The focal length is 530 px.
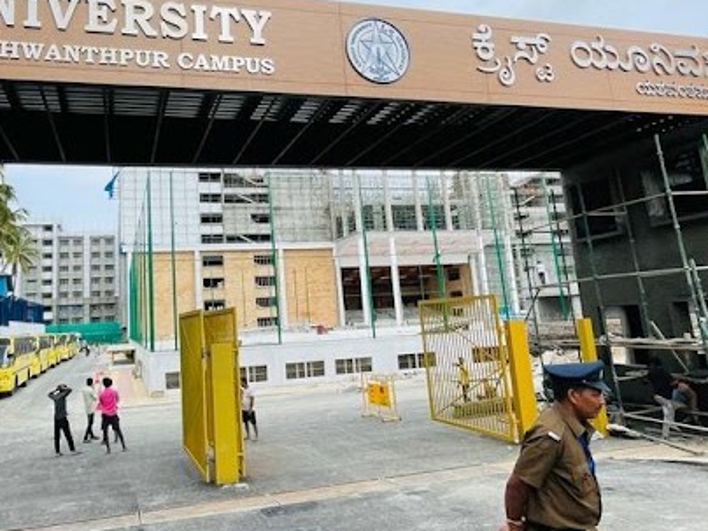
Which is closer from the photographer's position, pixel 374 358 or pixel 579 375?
pixel 579 375

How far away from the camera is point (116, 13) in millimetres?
6899

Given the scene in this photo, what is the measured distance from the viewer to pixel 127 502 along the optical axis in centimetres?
715

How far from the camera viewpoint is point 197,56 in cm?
727

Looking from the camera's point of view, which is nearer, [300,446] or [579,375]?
[579,375]

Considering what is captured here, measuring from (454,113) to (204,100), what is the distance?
14.3 feet

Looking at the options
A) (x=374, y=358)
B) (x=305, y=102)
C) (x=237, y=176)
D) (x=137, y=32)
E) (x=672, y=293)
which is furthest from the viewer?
(x=237, y=176)

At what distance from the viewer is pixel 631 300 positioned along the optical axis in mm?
13354

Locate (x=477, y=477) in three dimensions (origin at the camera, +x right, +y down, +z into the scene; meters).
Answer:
(1.75, 3.23, 8.57)

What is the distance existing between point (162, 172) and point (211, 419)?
39.1 metres

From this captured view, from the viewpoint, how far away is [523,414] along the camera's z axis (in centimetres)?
1074

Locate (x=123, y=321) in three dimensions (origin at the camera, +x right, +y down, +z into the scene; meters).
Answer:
(-33.80, 8.16, 72.20)

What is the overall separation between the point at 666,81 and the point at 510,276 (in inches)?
1658

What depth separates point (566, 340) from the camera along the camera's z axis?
1557cm

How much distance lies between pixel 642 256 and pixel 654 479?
227 inches

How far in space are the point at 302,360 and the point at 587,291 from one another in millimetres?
11600

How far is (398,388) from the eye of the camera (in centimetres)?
2120

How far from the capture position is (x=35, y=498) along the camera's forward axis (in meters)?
7.24

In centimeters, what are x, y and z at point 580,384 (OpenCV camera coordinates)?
(127, 70, 346)

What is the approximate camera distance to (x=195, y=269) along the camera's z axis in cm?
4354

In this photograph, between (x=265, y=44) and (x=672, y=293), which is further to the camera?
(x=672, y=293)

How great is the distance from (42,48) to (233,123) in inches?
135

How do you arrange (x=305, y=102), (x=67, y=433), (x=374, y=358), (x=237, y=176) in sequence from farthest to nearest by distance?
1. (x=237, y=176)
2. (x=374, y=358)
3. (x=67, y=433)
4. (x=305, y=102)
